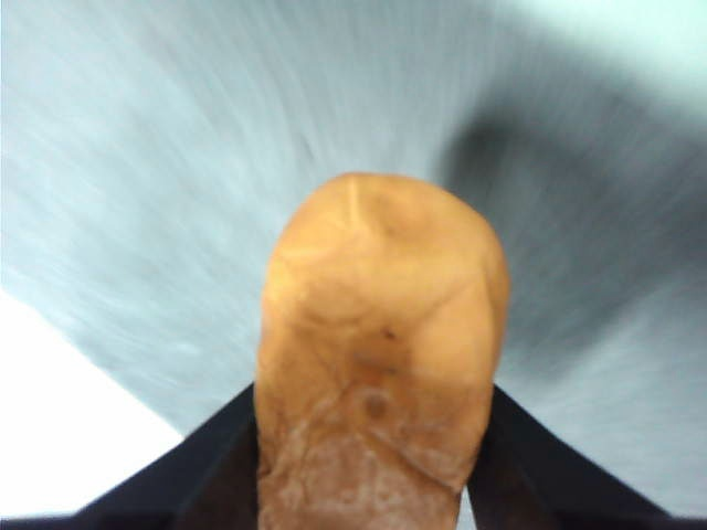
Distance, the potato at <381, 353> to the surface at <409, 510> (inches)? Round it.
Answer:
1 in
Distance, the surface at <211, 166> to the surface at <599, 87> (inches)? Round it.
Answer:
5 in
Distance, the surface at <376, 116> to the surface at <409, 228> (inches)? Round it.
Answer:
3 in
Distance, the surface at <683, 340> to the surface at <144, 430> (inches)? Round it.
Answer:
9 in
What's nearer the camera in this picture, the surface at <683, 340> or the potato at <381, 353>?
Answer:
the potato at <381, 353>
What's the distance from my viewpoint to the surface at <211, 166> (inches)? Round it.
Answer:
7 in
